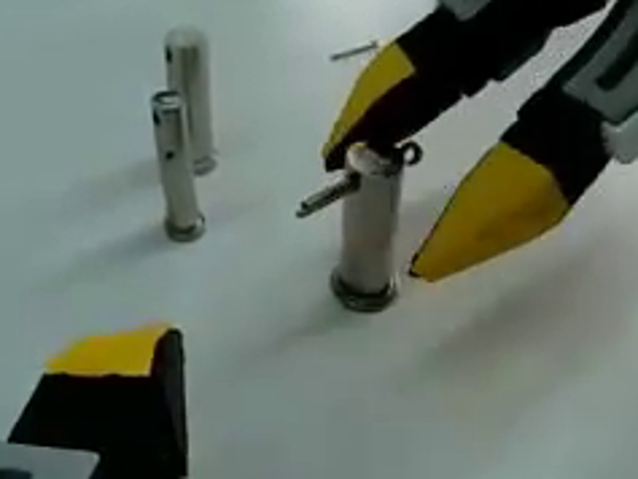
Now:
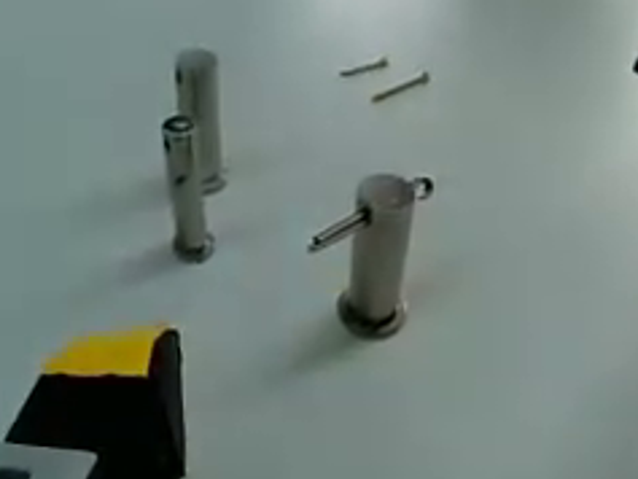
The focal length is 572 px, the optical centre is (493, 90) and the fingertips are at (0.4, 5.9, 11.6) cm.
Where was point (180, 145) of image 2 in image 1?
[169, 119]
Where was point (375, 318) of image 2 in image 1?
[368, 292]
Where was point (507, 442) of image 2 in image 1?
[504, 411]
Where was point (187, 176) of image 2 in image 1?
[176, 152]
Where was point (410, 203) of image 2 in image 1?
[399, 169]
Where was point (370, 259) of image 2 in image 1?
[360, 232]
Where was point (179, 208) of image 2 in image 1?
[169, 188]
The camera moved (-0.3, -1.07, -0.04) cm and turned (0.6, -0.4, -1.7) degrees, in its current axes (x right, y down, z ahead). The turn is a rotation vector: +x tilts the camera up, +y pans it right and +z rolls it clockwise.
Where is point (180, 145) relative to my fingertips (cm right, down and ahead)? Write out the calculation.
Match in image 1: (169, 119)
Lens distortion: too large to triangulate
Estimated depth: about 17.8 cm
Right of the camera: about -11.0 cm
Down from the camera: about 1.9 cm
From the fingertips = (right, down, depth) - fingertips = (-11.0, 1.9, 17.8) - (0.4, 5.9, 11.6) = (-11.4, -4.0, 6.2) cm
Is that point where the fingertips would close? no
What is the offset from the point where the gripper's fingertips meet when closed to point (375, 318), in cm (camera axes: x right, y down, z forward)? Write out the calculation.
Match in image 1: (368, 292)
Lens distortion: too large to triangulate
Estimated depth: about 19.9 cm
Right of the camera: about -4.4 cm
Down from the camera: about 8.6 cm
From the fingertips = (right, down, depth) - fingertips = (-4.4, 8.6, 19.9) - (0.4, 5.9, 11.6) = (-4.8, 2.7, 8.3) cm
Is that point where the fingertips would close? no
